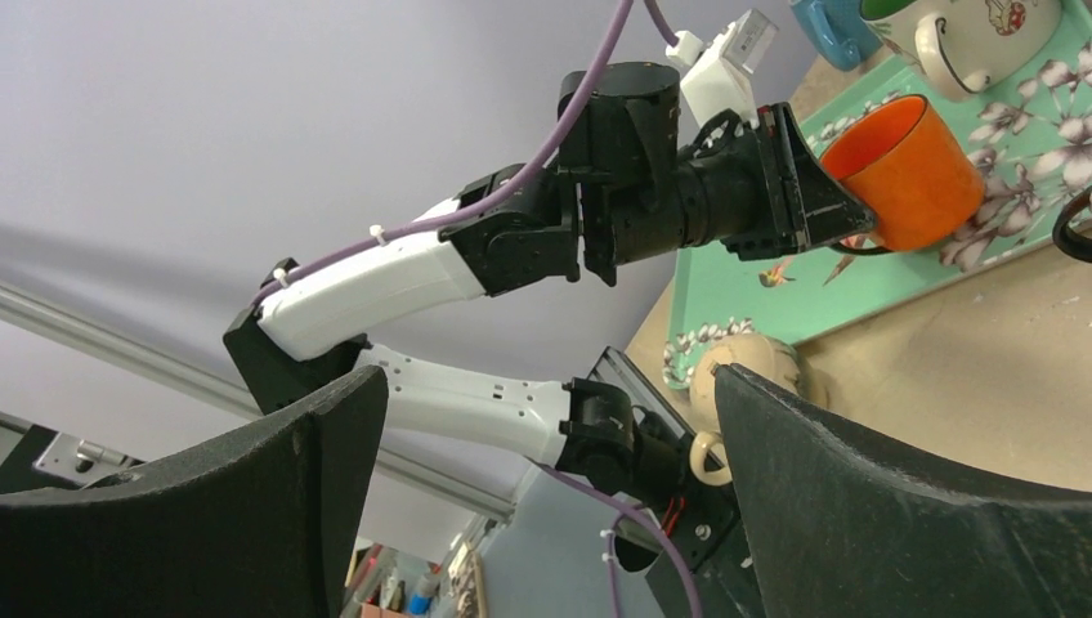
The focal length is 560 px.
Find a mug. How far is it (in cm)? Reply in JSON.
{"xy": [896, 161], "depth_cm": 37.9}
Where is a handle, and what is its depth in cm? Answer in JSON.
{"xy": [699, 447], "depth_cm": 47.9}
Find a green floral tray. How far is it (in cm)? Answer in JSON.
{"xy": [793, 296], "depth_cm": 55.2}
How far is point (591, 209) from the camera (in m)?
0.349
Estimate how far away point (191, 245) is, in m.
0.681
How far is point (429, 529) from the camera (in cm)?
97.9
